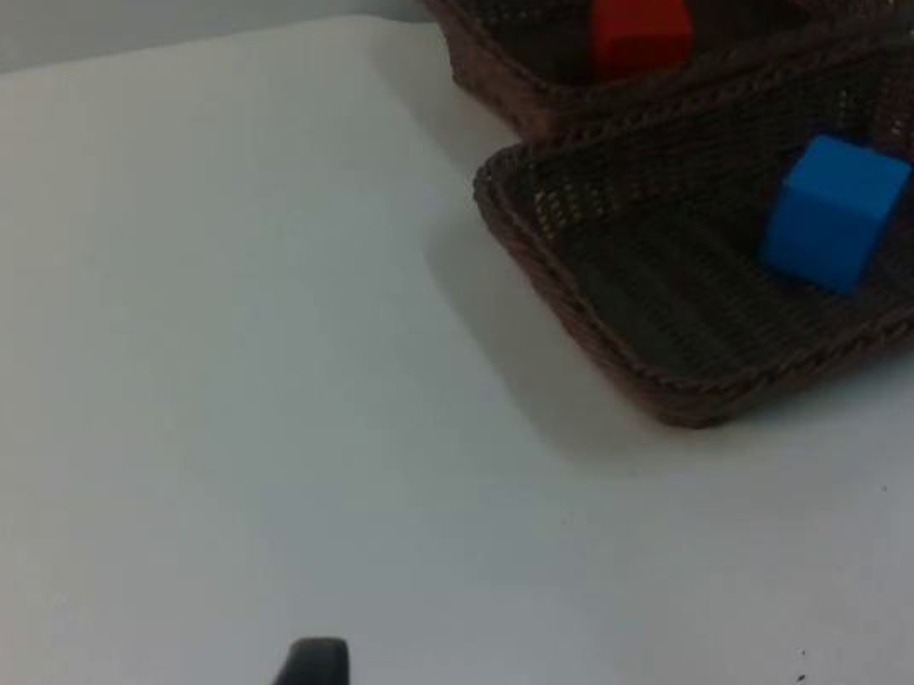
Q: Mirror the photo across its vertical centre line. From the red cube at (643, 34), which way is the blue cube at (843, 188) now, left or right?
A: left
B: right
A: A
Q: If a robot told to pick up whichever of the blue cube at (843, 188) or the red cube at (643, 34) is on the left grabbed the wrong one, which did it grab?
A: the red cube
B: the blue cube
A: B
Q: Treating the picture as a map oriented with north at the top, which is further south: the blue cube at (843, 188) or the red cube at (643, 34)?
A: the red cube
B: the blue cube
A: B
